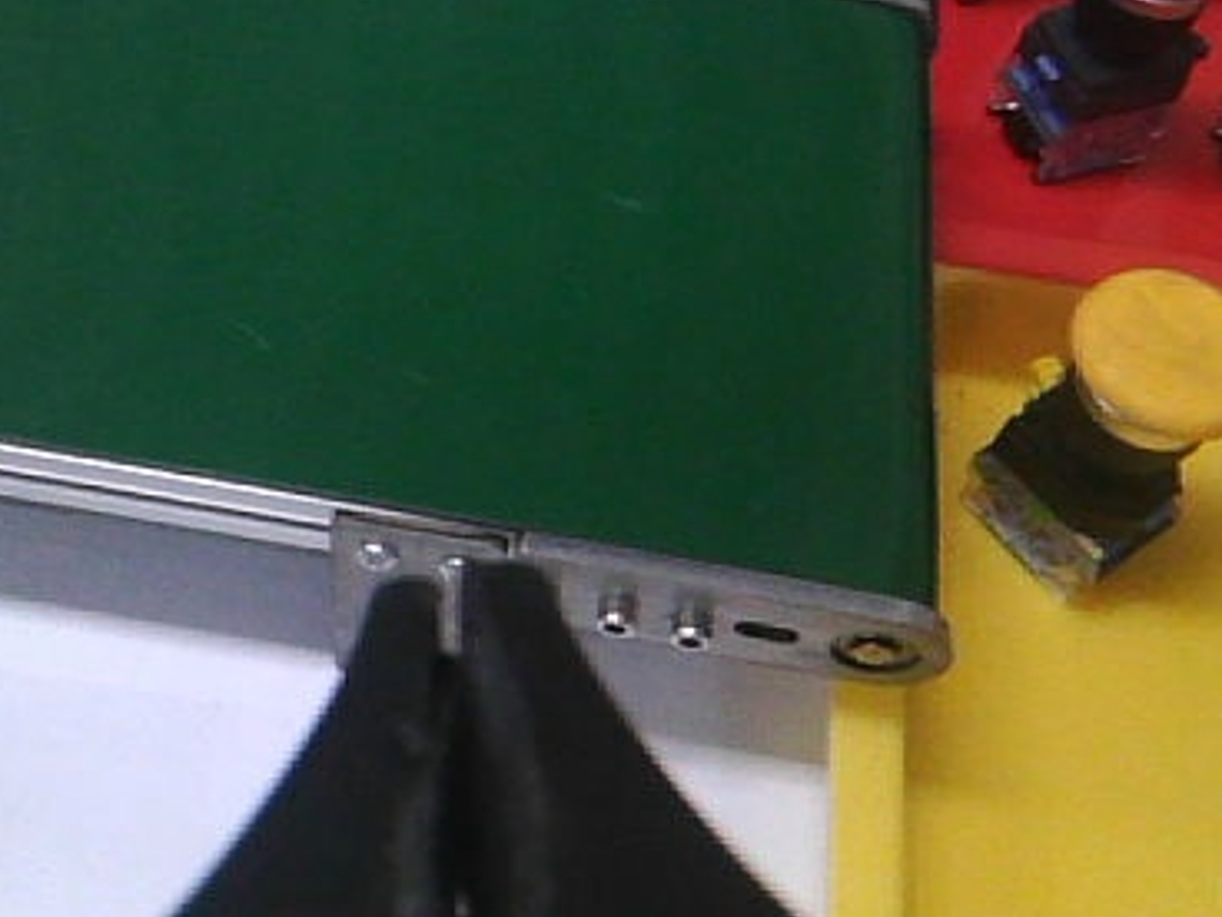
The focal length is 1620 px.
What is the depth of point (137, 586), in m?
0.360
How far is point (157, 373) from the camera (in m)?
0.311
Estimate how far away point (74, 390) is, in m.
0.309
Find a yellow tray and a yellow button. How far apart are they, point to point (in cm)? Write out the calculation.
Yellow tray: at (1190, 832), depth ≈ 33.5 cm
Yellow button: at (1173, 367), depth ≈ 31.4 cm
Offset in the image plane ≈ 9.7 cm
Depth offset = 33.5 - 31.4 = 2.1 cm
Straight-line distance = √(offset in the image plane² + depth offset²) = √(9.7² + 2.1²) = 9.9 cm
